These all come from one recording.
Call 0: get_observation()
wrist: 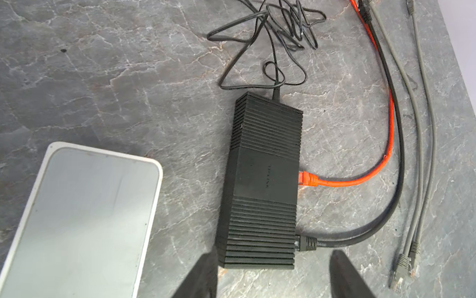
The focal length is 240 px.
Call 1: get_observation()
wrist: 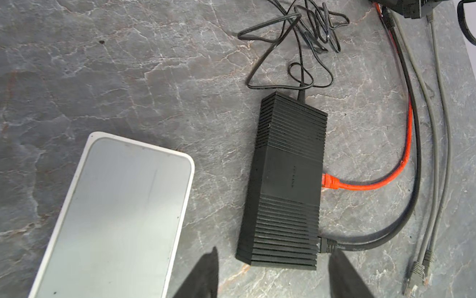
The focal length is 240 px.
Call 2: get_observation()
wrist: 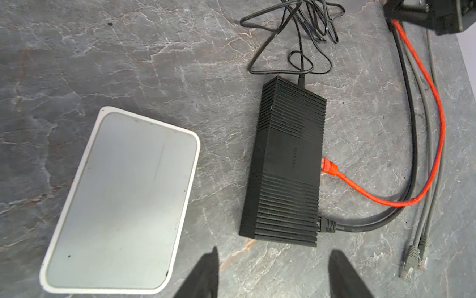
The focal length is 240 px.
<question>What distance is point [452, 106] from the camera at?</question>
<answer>43.6 centimetres</answer>
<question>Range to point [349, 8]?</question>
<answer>33.8 centimetres</answer>
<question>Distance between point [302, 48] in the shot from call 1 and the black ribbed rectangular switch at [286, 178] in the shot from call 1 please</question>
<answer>15.5 centimetres</answer>
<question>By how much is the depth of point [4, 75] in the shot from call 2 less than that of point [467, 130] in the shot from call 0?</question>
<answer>27.3 centimetres</answer>
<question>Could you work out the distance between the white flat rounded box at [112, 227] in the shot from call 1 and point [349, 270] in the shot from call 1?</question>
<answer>14.5 centimetres</answer>
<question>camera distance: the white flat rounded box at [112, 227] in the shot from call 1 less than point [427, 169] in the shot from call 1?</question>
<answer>yes</answer>
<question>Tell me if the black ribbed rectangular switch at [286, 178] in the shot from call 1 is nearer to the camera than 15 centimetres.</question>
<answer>no</answer>
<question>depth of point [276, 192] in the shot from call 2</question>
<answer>21.2 centimetres</answer>
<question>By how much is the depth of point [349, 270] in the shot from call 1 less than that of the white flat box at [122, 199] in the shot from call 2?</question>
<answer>9.3 centimetres</answer>
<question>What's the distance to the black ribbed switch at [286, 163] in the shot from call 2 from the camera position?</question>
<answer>22.1 centimetres</answer>
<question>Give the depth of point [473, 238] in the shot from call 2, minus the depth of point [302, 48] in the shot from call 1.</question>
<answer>11.0 centimetres</answer>
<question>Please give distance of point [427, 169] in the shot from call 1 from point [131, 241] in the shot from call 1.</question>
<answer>40.6 centimetres</answer>
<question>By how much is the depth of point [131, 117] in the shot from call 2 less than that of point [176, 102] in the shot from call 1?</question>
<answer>3.3 centimetres</answer>
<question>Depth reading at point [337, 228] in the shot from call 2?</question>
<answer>25.2 centimetres</answer>
